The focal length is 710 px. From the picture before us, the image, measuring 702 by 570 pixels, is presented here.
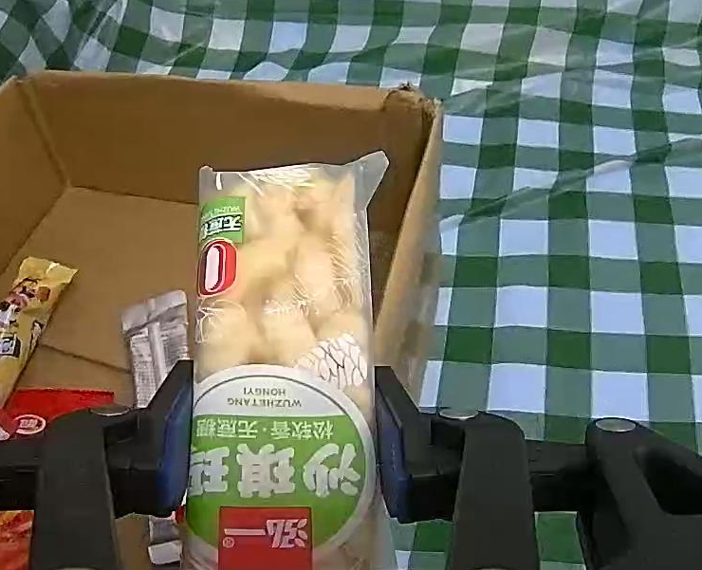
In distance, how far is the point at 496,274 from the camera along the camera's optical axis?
1.469 feet

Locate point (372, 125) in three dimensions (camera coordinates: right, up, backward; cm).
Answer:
(1.2, 8.6, -37.7)

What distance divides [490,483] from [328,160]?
1.121ft

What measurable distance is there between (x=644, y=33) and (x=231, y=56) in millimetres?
379

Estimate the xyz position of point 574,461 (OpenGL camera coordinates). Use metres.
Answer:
(0.031, -0.025, -0.094)

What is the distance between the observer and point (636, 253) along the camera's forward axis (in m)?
0.440

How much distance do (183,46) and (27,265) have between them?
31.6 centimetres

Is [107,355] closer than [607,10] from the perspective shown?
Yes

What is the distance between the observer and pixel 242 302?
0.137 m

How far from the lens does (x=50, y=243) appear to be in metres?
0.456

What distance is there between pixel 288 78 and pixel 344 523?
53.7 cm

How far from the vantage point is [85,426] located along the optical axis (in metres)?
0.091

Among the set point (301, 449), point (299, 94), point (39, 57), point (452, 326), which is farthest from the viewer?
point (39, 57)

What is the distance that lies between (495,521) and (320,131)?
0.339 m

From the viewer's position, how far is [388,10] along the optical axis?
0.611m

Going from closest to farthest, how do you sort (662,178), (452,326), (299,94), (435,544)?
(435,544) < (299,94) < (452,326) < (662,178)

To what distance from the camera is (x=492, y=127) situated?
0.533m

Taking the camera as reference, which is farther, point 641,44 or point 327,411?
point 641,44

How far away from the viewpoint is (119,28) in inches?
23.82

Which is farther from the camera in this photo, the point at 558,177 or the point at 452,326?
the point at 558,177

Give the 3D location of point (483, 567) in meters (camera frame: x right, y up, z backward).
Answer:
(0.013, -0.028, -0.065)

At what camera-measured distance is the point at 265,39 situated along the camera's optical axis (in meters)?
0.636

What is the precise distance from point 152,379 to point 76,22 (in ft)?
1.277
